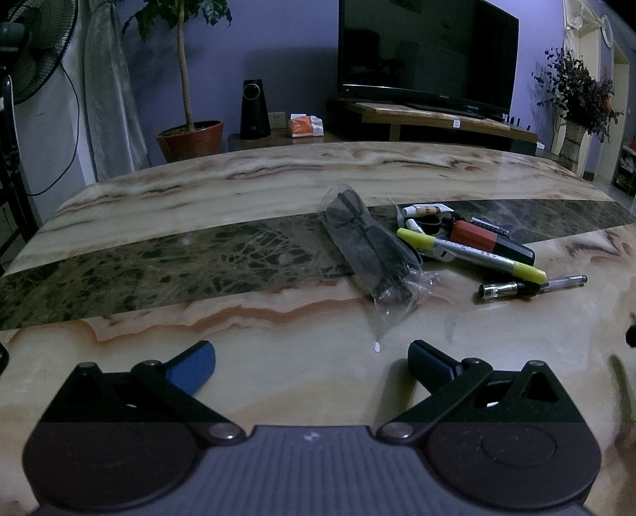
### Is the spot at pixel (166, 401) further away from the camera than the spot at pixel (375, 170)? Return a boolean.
false

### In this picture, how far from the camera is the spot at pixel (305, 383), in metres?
roughly 0.144m

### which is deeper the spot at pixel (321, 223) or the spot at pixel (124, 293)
the spot at pixel (321, 223)

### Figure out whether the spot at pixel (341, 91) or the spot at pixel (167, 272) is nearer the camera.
the spot at pixel (167, 272)

